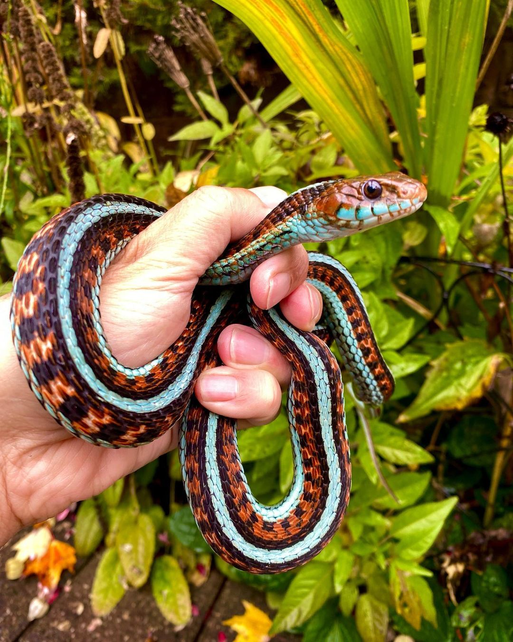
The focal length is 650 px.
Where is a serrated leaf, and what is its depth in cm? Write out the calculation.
Location: (456, 379)
Edge pixels: (402, 421), (492, 350)
Size in the image = sqrt((492 - 402)^2 + (421 - 350)^2) = 115 px
Actual size ≈ 5.8 cm
Depth = focal length * actual size / size in the image = 650 * 5.8 / 115 = 32.8 cm
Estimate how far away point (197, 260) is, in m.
0.245
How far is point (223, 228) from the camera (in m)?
0.246
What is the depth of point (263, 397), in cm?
27.9
